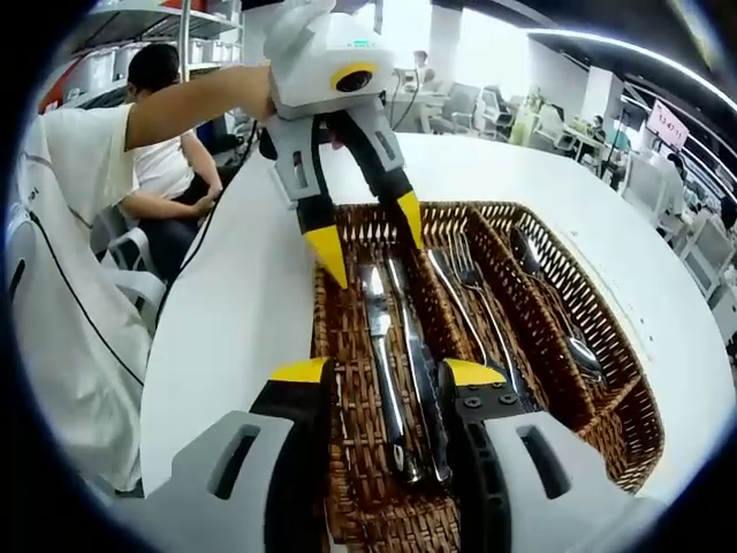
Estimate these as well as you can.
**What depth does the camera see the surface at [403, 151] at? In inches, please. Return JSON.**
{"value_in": 20.8}

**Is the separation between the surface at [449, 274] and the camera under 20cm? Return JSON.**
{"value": false}

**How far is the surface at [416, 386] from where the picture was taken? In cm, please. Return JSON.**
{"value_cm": 15.7}

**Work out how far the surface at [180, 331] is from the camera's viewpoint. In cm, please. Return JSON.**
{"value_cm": 17.4}

